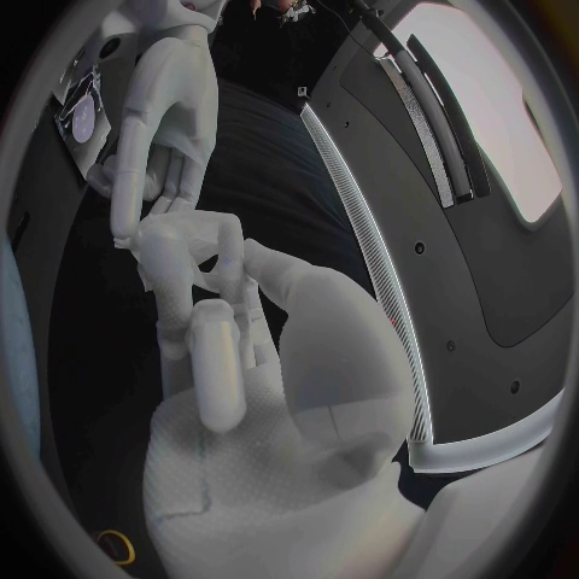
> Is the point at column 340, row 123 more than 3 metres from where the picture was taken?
no
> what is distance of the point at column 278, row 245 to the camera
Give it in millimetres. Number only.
852
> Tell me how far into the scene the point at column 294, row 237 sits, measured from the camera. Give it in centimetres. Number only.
95.0
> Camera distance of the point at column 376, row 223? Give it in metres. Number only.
1.243
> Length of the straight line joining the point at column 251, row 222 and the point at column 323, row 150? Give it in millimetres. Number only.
1510
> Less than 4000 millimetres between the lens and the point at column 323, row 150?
yes
